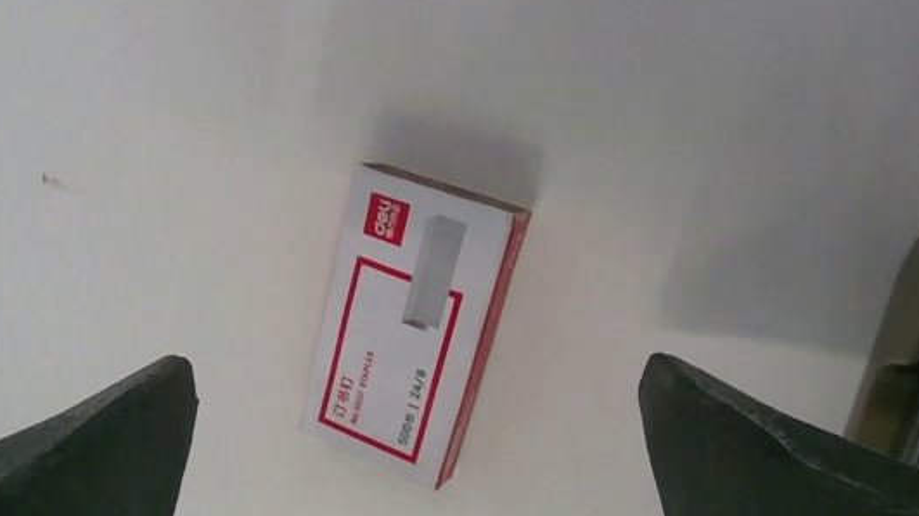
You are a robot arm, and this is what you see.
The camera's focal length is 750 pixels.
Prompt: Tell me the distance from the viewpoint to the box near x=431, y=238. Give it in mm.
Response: 163 mm.

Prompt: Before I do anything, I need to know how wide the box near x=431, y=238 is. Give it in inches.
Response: 1.6 in.

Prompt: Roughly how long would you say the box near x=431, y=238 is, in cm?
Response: 6.8 cm.

